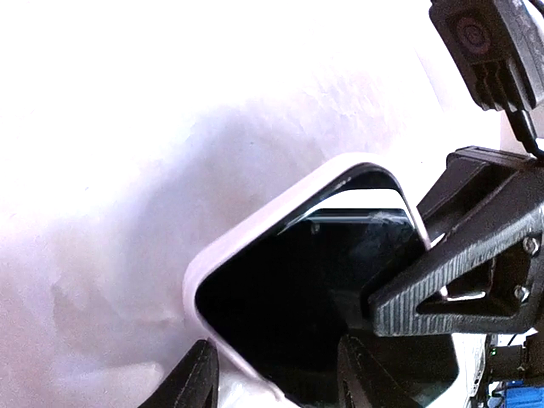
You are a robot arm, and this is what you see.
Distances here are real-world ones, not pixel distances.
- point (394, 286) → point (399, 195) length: 2.8 cm
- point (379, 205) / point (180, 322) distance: 7.5 cm
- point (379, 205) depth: 8.4 cm
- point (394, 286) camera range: 8.3 cm
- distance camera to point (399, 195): 8.5 cm
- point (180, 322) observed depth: 9.4 cm
